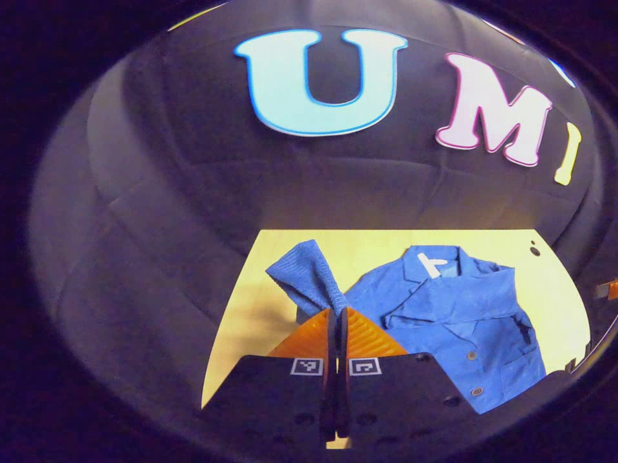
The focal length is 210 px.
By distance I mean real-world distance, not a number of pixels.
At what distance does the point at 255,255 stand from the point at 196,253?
199 mm

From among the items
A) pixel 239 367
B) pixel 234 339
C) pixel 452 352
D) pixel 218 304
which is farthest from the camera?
pixel 218 304

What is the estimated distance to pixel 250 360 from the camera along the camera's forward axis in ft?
0.24

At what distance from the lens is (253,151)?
1.317 ft

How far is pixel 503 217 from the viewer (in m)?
0.44

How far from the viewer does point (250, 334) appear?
40.1 centimetres

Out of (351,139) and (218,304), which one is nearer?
(351,139)

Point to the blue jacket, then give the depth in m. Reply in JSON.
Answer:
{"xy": [470, 321], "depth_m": 0.310}

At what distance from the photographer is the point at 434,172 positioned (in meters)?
0.40

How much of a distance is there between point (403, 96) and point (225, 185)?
45.1cm

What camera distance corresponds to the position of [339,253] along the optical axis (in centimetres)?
56.1

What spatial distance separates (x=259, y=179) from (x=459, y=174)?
49.2 cm

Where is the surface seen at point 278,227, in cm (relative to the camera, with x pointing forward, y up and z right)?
(59.2, 1.4, -8.9)

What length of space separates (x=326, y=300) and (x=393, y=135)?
1.237 ft

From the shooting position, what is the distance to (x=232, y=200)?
50.7 cm

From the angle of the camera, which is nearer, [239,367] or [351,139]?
[239,367]

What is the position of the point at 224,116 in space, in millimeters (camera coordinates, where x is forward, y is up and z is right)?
(331, 261, -179)

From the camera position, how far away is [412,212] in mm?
512
